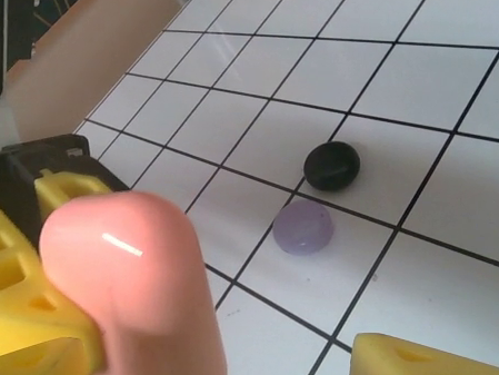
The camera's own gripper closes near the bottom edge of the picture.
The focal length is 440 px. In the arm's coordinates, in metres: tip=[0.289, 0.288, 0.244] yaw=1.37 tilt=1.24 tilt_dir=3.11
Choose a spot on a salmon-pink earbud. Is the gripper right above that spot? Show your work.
Salmon-pink earbud: at (121, 254)
Spot straight below the gripper: (224, 363)
Error right in the picture ≈ -0.009 m
Error up in the picture ≈ 0.014 m
Picture right, in the arm's axes = (cos(yaw), sin(yaw)) = (cos(1.37), sin(1.37)) = (0.199, 0.980)
Picture up, in the arm's axes = (-sin(yaw), cos(yaw)) = (-0.980, 0.199)
Move = error right × picture right + error up × picture up = -0.009 × (0.199, 0.980) + 0.014 × (-0.980, 0.199) = (-0.016, -0.006) m
Goal = tip + move = (0.289, 0.288) + (-0.016, -0.006) = (0.273, 0.282) m
Distance to move = √((-0.016)² + (-0.006)²) = 0.017 m
Lined up (within 0.02 m)? 0.017 < 0.02, so yes
